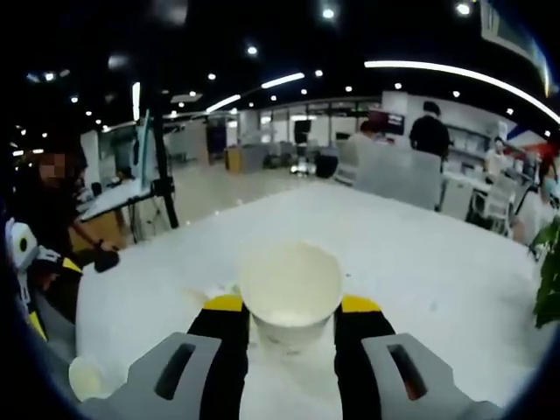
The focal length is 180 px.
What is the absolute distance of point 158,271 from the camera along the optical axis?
34.5 cm

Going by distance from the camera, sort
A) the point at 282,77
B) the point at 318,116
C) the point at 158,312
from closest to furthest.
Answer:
the point at 158,312 < the point at 282,77 < the point at 318,116

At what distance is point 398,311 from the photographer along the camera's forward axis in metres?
0.252

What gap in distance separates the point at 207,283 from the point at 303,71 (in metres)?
4.766

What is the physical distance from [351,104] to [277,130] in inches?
96.48

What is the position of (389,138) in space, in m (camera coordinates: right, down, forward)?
(1.510, -1.106, 2.315)

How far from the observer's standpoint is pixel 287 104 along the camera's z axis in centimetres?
507.6

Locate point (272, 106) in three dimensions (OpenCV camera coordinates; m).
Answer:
(-0.511, -3.351, 5.139)

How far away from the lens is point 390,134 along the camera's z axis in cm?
228.8

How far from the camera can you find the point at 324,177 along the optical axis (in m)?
4.287

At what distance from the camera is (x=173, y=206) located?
64.3 cm

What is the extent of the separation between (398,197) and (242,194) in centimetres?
304.3

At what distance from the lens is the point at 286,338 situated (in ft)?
0.291

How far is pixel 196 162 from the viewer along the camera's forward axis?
218.26 inches

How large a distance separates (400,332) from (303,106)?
5.938 meters

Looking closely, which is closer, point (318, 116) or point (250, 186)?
point (250, 186)

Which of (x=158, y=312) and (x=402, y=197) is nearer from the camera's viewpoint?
(x=158, y=312)

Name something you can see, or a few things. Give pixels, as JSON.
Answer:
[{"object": "plant", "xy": [549, 280]}]
